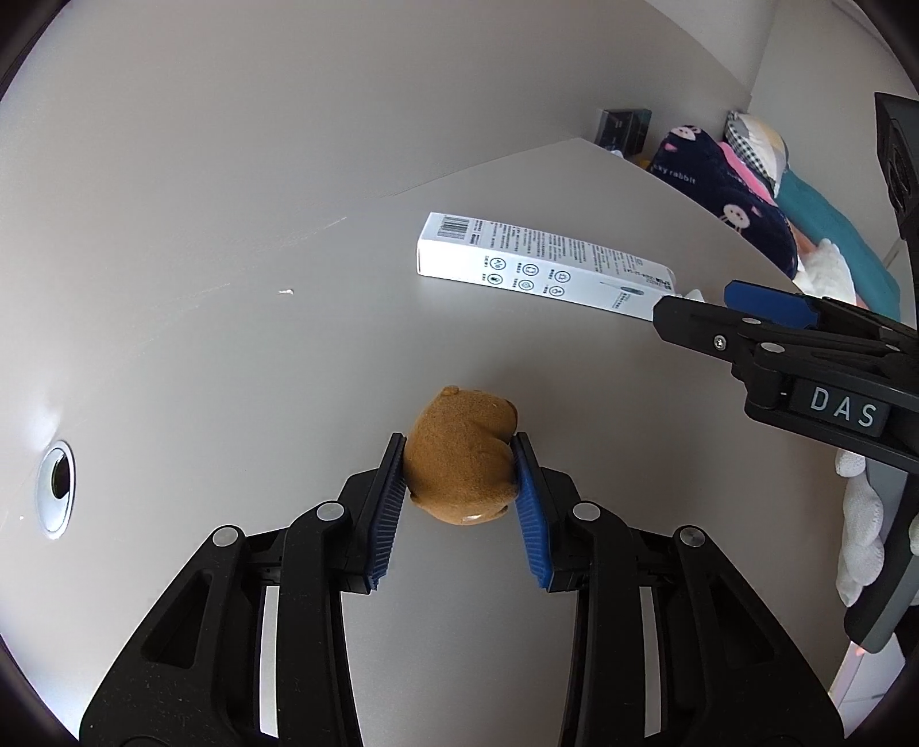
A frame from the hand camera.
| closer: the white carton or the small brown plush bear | The small brown plush bear |
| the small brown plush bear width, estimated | 3.2 centimetres |
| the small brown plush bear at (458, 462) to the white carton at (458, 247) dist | 11.2 centimetres |
